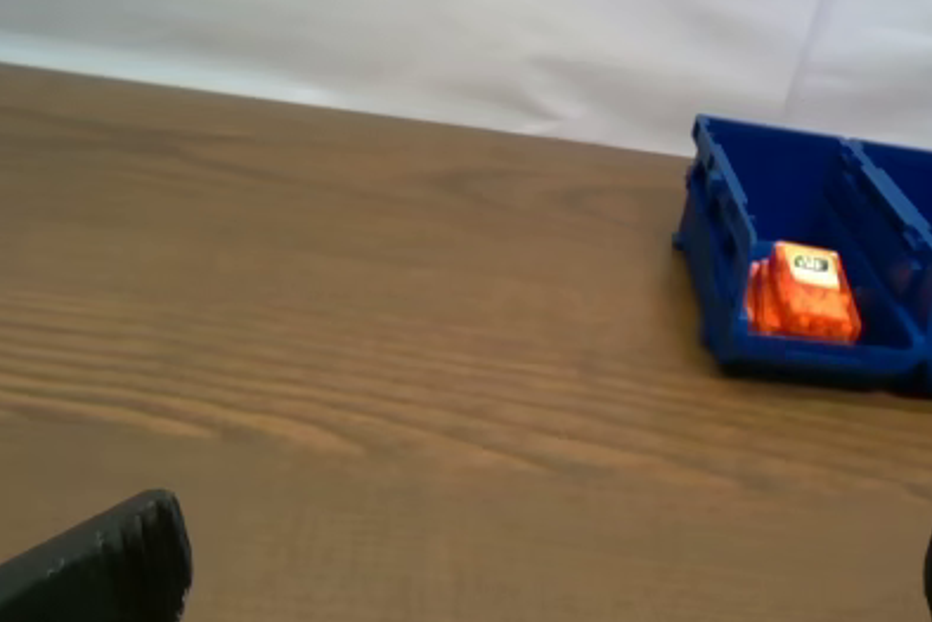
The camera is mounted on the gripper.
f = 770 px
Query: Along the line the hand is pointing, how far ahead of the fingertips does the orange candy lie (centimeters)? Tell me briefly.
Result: 27.4 centimeters.
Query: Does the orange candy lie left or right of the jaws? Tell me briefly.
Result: Confirmed: right.
